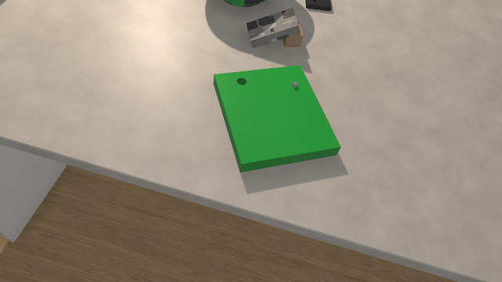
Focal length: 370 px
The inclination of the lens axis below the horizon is 54°.
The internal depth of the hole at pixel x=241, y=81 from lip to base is 0.016 meters.
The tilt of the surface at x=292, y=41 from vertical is 0°.
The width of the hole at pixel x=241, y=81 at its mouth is 0.020 meters.
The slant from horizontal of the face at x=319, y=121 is 0°.
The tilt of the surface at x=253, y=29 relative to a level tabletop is 23°.
